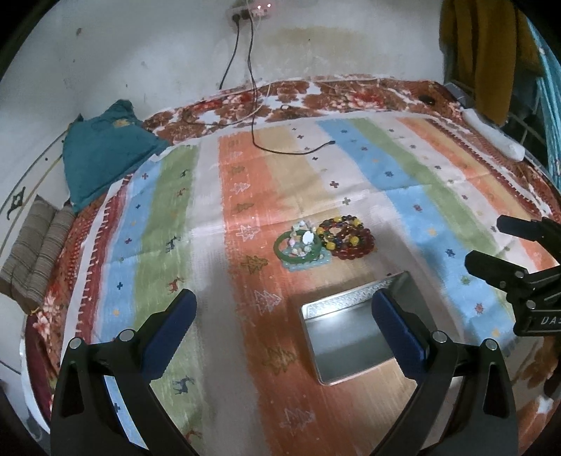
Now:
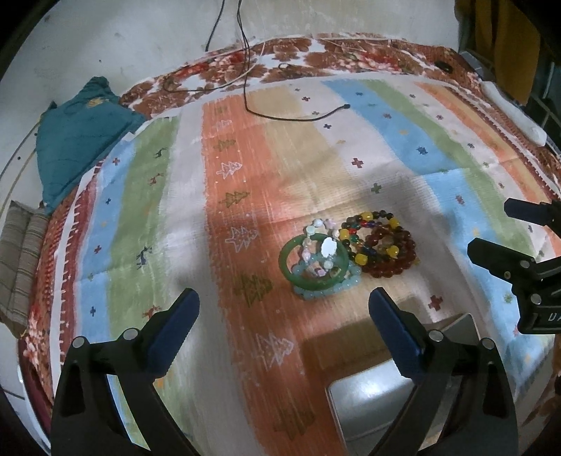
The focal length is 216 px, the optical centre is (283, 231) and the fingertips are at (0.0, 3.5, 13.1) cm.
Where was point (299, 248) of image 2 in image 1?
[288, 239]
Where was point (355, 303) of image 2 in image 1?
[326, 275]
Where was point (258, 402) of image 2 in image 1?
[252, 339]
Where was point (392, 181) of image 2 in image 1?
[359, 196]
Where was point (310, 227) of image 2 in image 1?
[296, 225]
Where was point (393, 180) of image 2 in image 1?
[360, 195]
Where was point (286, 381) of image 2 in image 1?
[274, 324]
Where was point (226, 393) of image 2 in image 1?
[228, 333]
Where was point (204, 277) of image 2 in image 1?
[219, 256]
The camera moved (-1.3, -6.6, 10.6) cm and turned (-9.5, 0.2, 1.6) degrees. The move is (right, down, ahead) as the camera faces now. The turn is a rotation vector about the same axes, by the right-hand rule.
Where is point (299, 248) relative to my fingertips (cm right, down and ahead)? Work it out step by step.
Match in image 1: (288, 239)
Lens distortion: small
With the camera's turn undone = (288, 239) rotated by (9.5, -0.2, -1.6) degrees = (287, 203)
Shift in y = 203 - 248 = -45 px
Pixels from centre = 203 - 231 = -28 px
Depth = (focal length × move down - pixels from centre × move ahead) / shift = (216 × (-6.6) - (-28) × 10.6) / (-45) = (-1425.6 - (-296.8)) / (-45) = -1128.8 / (-45) = 25.1 cm
Right of the camera = (x - centre x) × depth / focal length = (299 - 283) × 25.1 / 216 = 1.9 cm
Down from the camera = (y - centre y) × depth / focal length = (248 - 231) × 25.1 / 216 = 2.0 cm
From the fingertips = (right, down, depth) - fingertips = (1.9, 2.0, 25.1) - (0.0, 3.5, 13.1) = (1.9, -1.5, 12.0) cm
Between the fingers? no
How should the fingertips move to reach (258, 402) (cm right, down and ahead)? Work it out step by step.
Match in image 1: (252, 339)
Lens distortion: too large to triangulate
Depth by eye ≈ 15.8 cm
Right of the camera ≈ -2.5 cm
Down from the camera ≈ 16.5 cm
From the fingertips = (right, down, depth) - fingertips = (-2.5, 16.5, 15.8) - (0.0, 3.5, 13.1) = (-2.5, 13.0, 2.7) cm
Between the fingers? no
